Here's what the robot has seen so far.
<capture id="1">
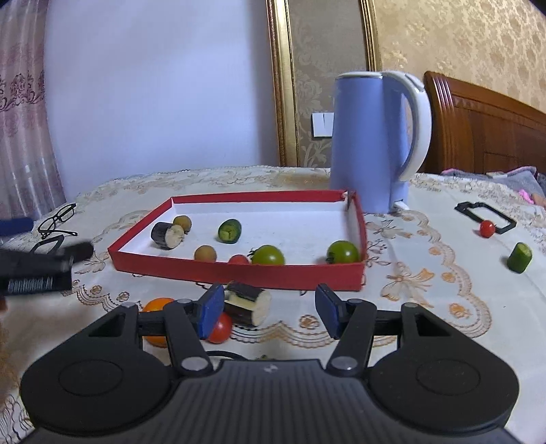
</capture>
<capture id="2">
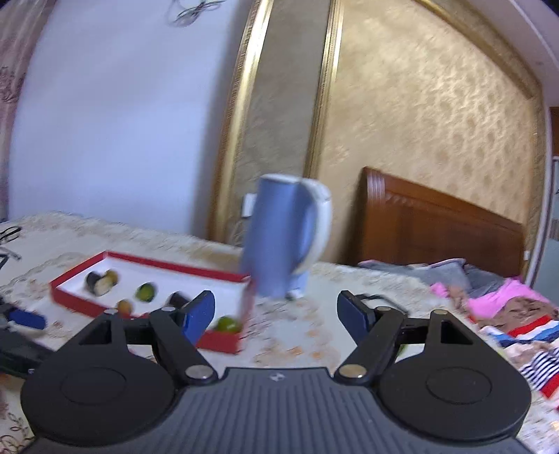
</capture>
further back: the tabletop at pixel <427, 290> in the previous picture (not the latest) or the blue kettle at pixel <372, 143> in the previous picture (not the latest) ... The blue kettle.
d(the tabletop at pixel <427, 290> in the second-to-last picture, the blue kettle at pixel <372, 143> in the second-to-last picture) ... 0.237 m.
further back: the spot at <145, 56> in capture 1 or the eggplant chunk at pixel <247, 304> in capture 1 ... The spot at <145, 56> in capture 1.
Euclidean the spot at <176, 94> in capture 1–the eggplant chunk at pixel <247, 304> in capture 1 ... 1.019 m.
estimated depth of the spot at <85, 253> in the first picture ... 0.174 m.
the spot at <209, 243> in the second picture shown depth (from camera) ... 0.778 m.
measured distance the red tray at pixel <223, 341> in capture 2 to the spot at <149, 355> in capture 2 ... 0.096 m.
